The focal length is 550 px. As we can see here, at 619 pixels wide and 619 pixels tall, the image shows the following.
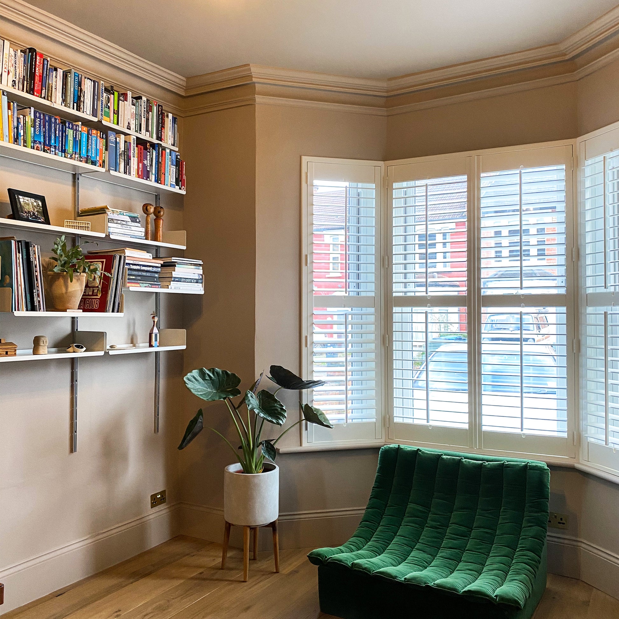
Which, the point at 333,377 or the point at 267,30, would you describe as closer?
the point at 267,30

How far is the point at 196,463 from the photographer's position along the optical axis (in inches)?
137

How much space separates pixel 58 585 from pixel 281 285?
197cm

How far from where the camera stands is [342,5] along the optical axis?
8.48 ft

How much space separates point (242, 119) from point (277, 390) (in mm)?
1658

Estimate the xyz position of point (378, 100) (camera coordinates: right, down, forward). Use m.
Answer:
(0.44, -1.34, 3.52)

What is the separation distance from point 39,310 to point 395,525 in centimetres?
205

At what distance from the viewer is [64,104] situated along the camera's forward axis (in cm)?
262

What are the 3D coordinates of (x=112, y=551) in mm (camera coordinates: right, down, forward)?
(-1102, 1351, 3059)

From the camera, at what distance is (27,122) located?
2459 mm

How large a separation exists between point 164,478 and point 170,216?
1661 millimetres

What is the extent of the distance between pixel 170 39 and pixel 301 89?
83 centimetres

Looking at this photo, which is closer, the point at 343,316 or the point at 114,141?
the point at 114,141

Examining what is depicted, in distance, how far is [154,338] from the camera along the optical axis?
3.17m

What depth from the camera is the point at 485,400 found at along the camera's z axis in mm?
3150

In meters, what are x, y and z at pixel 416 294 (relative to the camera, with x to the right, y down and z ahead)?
(0.66, -0.09, 3.36)

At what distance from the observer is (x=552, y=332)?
3021 mm

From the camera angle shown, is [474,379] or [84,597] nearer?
[84,597]

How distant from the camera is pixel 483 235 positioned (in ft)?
10.4

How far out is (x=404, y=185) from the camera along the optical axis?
343 cm

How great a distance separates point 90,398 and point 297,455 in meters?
1.23
